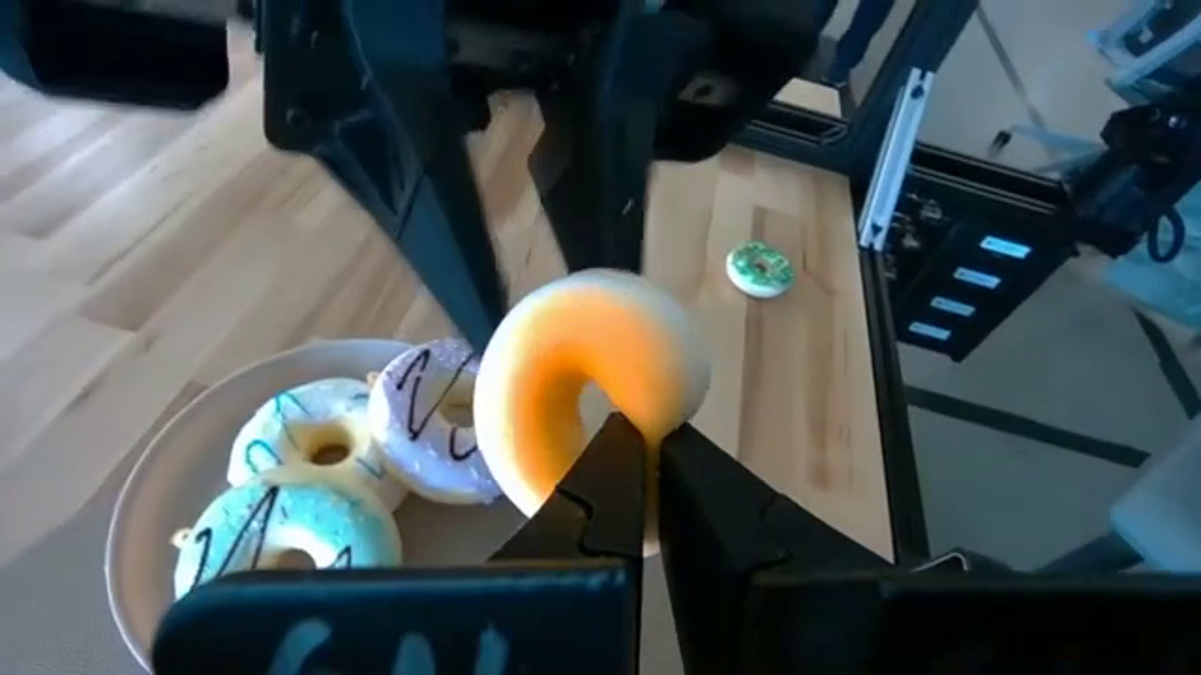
### If someone who confuses left with right were asked to point at the object on the left here, which would they point at, the pink mini donut at [423, 387] or the white-green donut at [757, 263]? Format: JSON
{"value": "the white-green donut"}

### If you ran a tape measure from the lens to each object, which of the pink mini donut at [423, 387] or the yellow mini donut at [597, 329] would give the larger reading? Format: JSON
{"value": "the pink mini donut"}

### For someone standing across from the camera and looking straight back at it, is the pink mini donut at [423, 387] to the right or left of the white-green donut at [757, 263]? Format: JSON
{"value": "right"}

